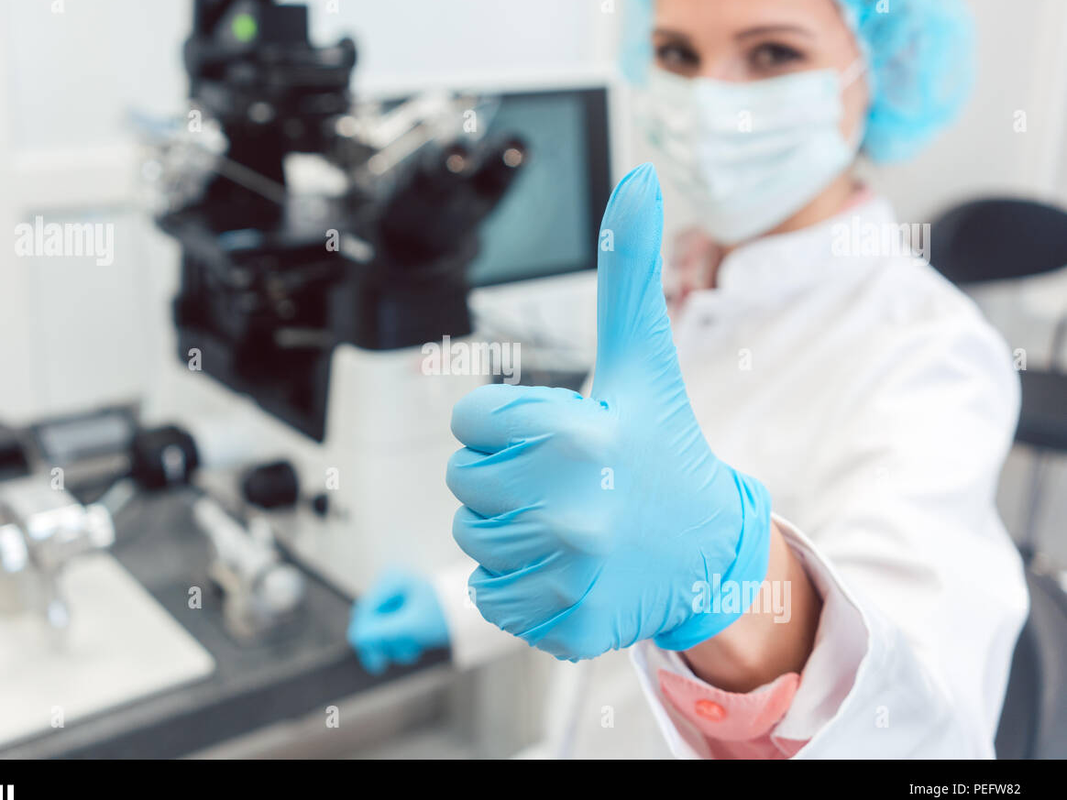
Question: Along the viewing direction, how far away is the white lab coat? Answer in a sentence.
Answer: The distance from the camera to the white lab coat is 73.4 cm.

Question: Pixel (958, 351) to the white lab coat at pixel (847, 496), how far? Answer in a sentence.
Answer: Going straight from pixel (958, 351) to the white lab coat at pixel (847, 496) covers 11.2 cm.

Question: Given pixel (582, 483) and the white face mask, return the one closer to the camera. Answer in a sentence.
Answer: For pixel (582, 483) versus the white face mask, closer to the camera is pixel (582, 483).

